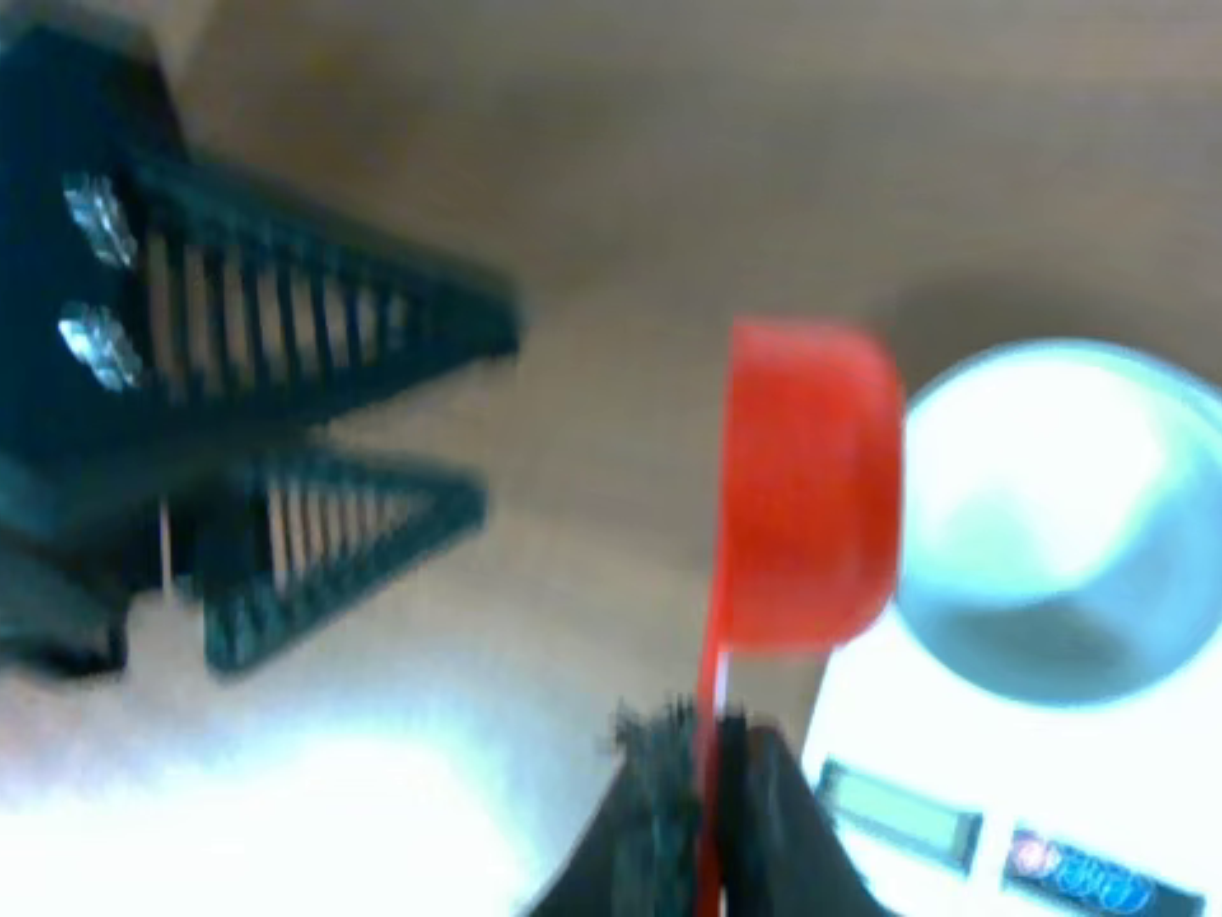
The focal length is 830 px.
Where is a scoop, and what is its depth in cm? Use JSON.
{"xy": [810, 520], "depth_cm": 11.6}
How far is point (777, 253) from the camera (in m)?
0.437
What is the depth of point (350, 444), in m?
0.523
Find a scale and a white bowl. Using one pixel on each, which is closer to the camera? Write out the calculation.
Scale: at (1057, 709), depth ≈ 25.1 cm
White bowl: at (1075, 472), depth ≈ 30.5 cm
Comparison: 25.1 < 30.5
Closer: scale
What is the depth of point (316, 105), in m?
0.647
